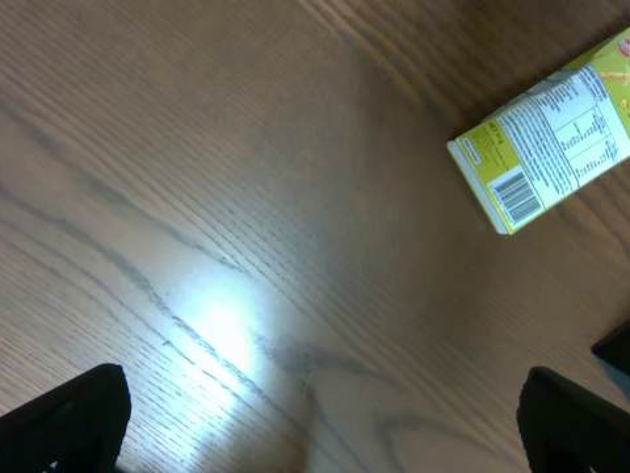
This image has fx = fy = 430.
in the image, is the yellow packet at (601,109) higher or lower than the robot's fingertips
higher
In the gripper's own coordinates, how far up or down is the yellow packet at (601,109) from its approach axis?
up by 2.4 cm
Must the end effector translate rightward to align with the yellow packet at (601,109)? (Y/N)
Y
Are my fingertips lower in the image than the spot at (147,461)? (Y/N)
N
